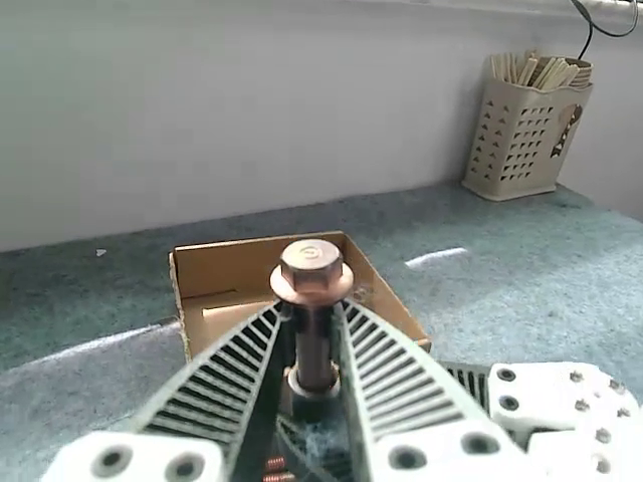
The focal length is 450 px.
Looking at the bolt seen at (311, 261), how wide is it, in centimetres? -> 1.6 cm
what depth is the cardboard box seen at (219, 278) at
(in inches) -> 15.5 in
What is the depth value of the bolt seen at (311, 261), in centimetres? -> 11.4 cm
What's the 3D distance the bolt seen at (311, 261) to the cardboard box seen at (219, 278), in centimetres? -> 29.4 cm
